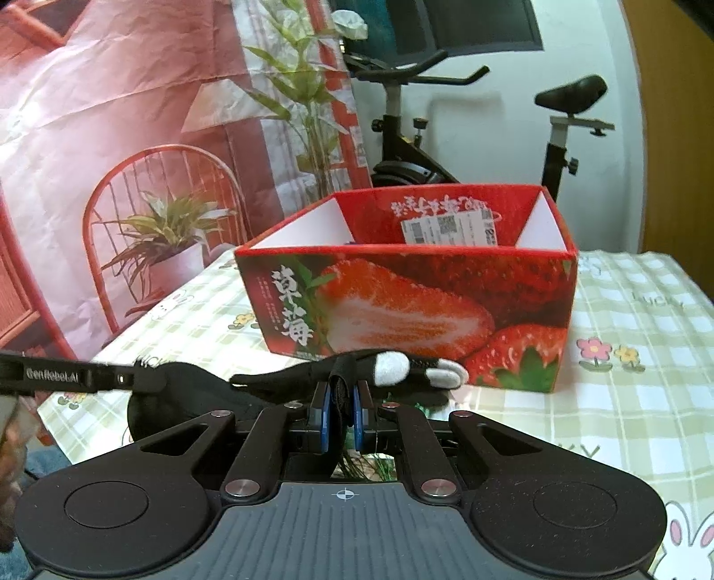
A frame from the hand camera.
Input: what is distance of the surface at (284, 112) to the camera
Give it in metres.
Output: approximately 0.808 metres
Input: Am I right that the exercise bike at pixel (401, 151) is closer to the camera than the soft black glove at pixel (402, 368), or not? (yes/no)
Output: no
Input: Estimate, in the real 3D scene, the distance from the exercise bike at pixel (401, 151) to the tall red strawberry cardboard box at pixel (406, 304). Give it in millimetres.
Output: approximately 1027 millimetres
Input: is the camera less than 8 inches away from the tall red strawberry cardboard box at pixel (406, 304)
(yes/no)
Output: no
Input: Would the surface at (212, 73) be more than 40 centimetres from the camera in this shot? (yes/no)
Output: yes
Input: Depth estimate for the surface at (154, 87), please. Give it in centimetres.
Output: approximately 52.8 centimetres
